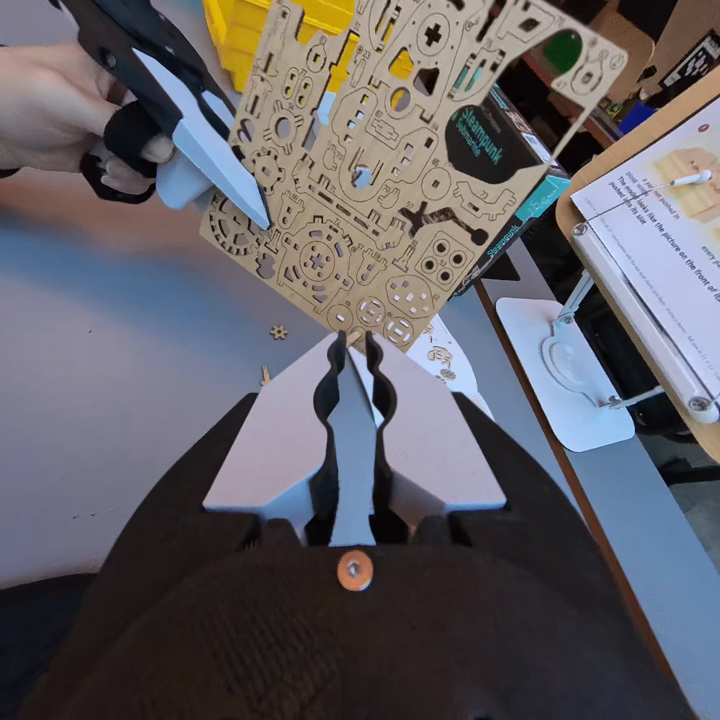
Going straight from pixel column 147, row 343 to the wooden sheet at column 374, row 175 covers 21.7 centimetres.
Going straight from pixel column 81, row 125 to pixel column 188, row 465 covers 22.4 centimetres.
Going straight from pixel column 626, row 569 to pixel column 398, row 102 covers 46.5 centimetres.
